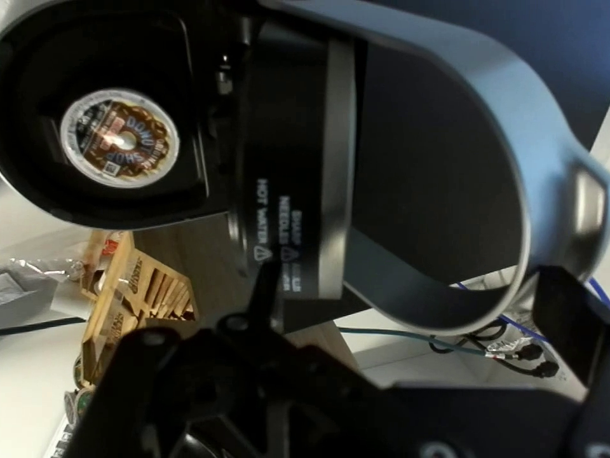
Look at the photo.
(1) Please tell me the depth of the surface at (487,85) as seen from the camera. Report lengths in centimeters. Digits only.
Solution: 13.6
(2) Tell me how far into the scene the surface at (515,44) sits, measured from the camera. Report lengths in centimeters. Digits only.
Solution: 26.6
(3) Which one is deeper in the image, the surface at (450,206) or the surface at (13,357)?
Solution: surface at (13,357)
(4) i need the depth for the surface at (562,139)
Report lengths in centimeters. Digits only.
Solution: 14.5
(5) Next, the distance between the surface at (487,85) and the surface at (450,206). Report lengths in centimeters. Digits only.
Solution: 15.3
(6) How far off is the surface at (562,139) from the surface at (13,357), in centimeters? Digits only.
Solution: 70.8
